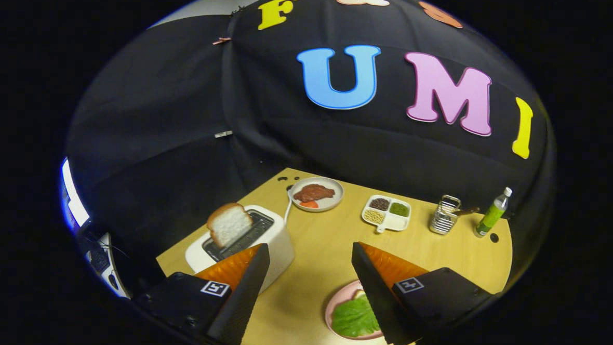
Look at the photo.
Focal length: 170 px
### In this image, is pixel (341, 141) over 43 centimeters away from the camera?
yes

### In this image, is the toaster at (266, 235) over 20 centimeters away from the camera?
yes

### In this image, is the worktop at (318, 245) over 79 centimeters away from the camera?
no

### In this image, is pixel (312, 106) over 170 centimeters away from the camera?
no

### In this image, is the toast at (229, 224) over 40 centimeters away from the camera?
no

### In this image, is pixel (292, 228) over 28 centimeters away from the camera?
yes

